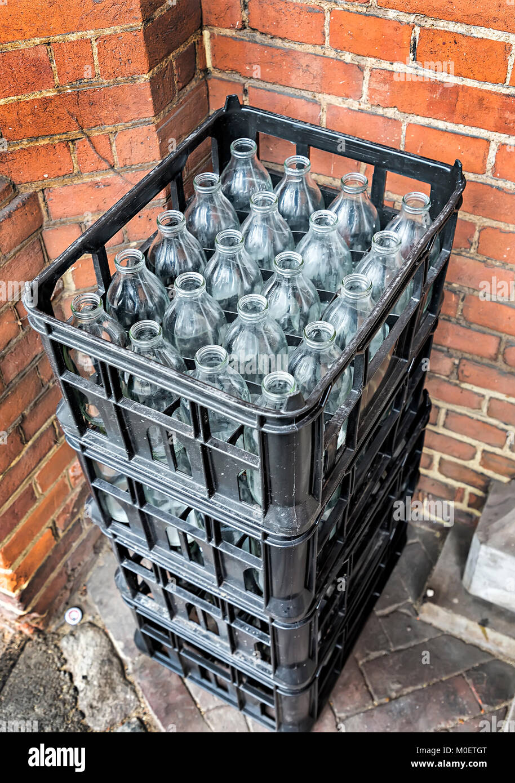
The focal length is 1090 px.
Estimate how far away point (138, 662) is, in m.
1.77
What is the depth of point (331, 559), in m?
1.38
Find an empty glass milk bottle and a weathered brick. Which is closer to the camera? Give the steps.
Empty glass milk bottle: at (146, 388), depth ≈ 129.8 cm
Weathered brick: at (287, 66), depth ≈ 153.2 cm
Depths: 129.8 < 153.2
Closer: empty glass milk bottle
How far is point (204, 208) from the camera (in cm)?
142.6
